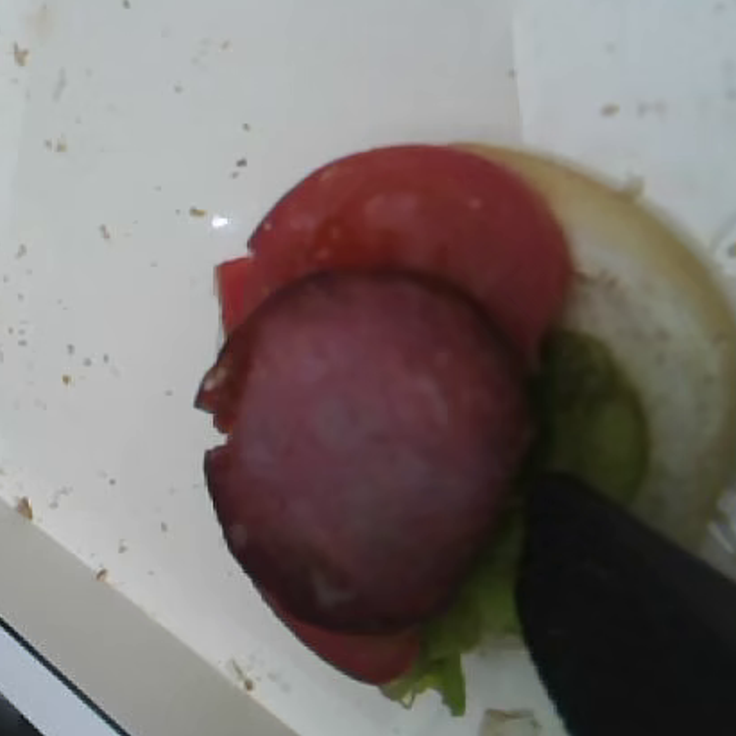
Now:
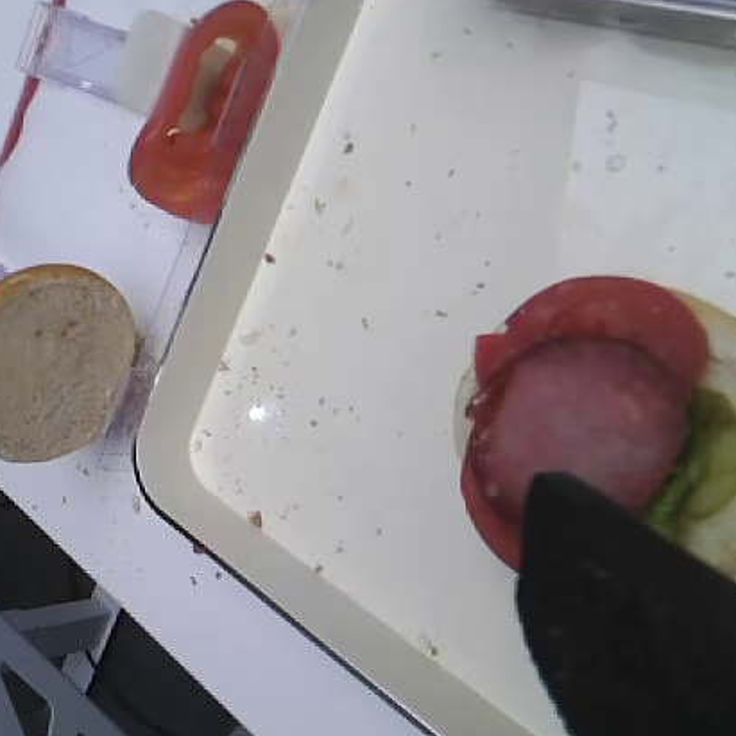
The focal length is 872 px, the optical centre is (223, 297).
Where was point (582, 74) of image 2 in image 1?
out of view
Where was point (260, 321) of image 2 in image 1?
out of view
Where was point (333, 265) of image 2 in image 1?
[54, 147]
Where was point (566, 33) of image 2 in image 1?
out of view
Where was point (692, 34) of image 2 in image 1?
out of view
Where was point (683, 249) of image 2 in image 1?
[531, 73]
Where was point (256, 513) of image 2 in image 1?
[23, 500]
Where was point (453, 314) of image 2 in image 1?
[216, 209]
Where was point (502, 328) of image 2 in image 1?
[246, 250]
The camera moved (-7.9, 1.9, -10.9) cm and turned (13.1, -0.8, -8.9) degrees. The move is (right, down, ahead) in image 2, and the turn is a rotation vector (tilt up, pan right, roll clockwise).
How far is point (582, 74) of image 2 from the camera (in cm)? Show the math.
Same point in image 1: out of view, so can't triangulate
Depth by eye ≈ 28.3 cm
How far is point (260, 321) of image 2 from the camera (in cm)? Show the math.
Same point in image 1: out of view, so can't triangulate
Depth by eye ≈ 35.0 cm
